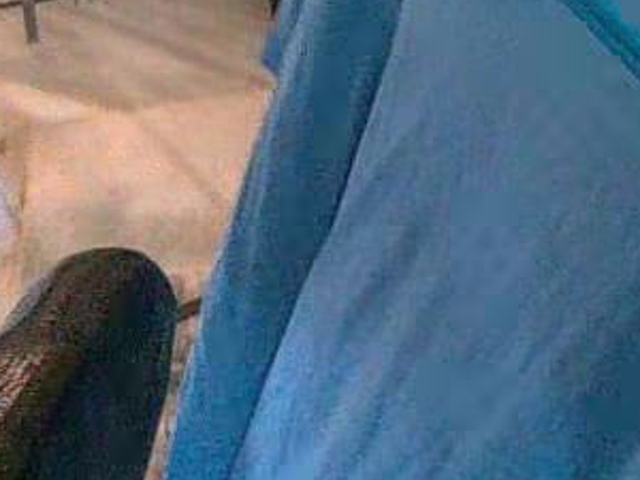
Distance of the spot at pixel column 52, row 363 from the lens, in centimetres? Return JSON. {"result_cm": 7.3}
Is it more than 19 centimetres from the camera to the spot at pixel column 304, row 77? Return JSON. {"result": true}
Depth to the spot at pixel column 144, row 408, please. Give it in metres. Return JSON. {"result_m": 0.092}
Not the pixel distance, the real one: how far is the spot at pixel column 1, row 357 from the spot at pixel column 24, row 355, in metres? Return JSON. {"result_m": 0.002}
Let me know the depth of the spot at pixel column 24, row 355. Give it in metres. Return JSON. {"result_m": 0.073}
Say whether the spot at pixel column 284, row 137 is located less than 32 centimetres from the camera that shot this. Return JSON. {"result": false}
